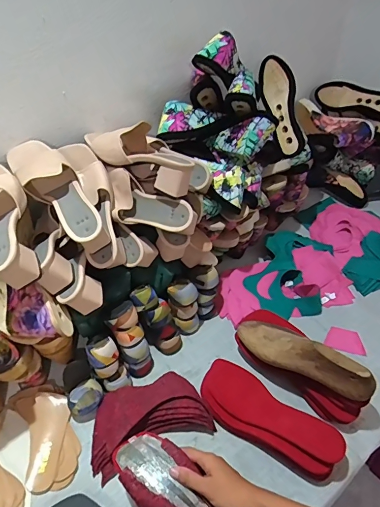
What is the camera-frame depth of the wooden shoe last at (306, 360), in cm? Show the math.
Opposite edges: (236, 328), (376, 389)
Physical size across the view ≈ 26.4 cm
Apparent size = √((376 − 236)² + (389 − 328)²) = 153 px
Focal length ≈ 370 px
Distance from the camera = focal length × physical size / apparent size = 370 × 26.4 / 153 = 63.8 cm
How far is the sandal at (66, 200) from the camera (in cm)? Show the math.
Opposite edges: (20, 144), (106, 246)
Physical size across the view ≈ 22.6 cm
Apparent size = √((106 − 20)² + (246 − 144)²) = 133 px
Distance from the camera = focal length × physical size / apparent size = 370 × 22.6 / 133 = 62.9 cm
